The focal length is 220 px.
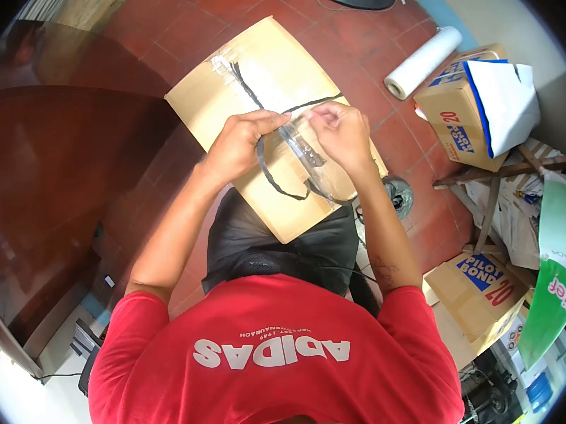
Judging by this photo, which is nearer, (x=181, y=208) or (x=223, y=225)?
(x=181, y=208)

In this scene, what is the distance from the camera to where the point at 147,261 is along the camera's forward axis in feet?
0.882

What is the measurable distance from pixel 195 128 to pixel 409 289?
1.644 ft

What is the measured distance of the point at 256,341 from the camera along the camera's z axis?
228 millimetres

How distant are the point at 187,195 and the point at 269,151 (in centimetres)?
20.2

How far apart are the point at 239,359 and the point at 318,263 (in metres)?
0.319

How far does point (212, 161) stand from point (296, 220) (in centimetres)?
24.6

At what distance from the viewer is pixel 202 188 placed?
0.922ft

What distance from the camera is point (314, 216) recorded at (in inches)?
18.56

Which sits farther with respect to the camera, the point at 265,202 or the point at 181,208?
the point at 265,202

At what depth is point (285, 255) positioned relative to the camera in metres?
0.458

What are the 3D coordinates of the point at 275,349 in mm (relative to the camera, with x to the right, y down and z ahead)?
(-7, 153, 206)

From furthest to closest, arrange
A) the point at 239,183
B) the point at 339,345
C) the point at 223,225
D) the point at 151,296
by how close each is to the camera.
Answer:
1. the point at 223,225
2. the point at 239,183
3. the point at 151,296
4. the point at 339,345

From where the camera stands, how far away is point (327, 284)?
0.478 m

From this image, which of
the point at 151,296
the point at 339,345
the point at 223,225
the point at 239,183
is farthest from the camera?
the point at 223,225

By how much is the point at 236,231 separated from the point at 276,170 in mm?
191

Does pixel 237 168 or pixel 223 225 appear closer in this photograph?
pixel 237 168

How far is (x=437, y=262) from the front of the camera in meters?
0.831

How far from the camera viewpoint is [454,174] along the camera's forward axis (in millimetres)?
621

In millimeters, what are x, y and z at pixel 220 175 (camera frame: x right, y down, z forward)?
(-84, -50, 283)

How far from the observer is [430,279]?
2.628 ft

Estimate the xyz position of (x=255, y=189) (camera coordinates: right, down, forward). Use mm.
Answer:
(-59, -47, 455)

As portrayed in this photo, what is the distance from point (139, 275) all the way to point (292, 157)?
35.3 cm
